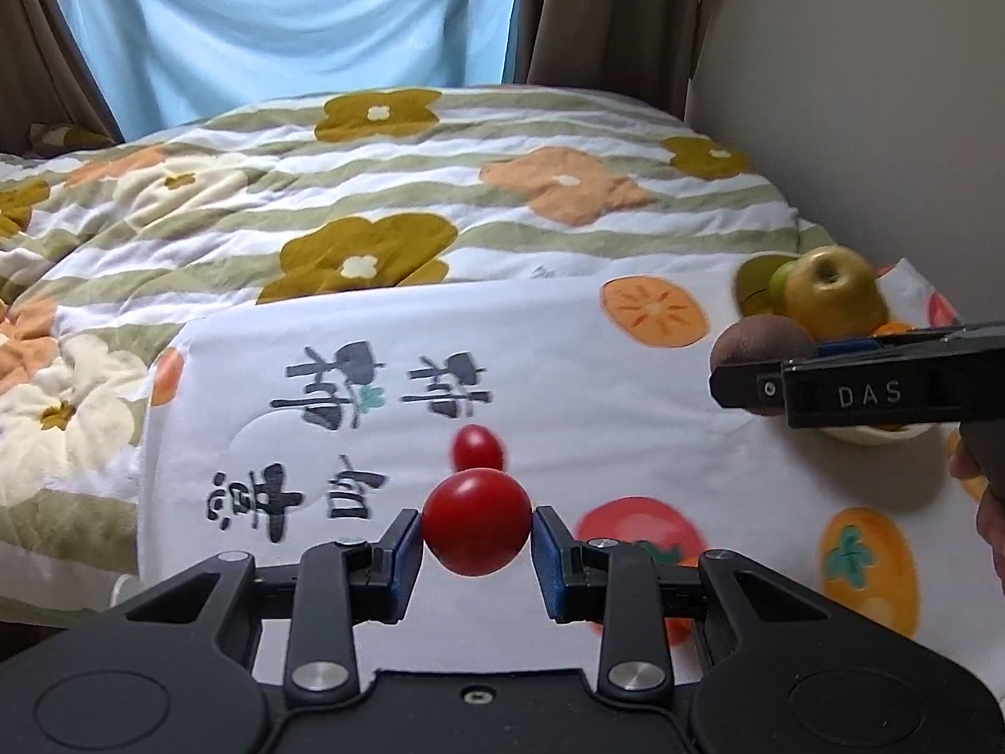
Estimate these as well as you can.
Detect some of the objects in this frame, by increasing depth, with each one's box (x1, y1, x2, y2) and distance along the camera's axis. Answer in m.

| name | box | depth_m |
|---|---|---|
| white plate | [819, 424, 933, 447] | 0.284 |
| yellow green apple | [769, 245, 890, 341] | 0.289 |

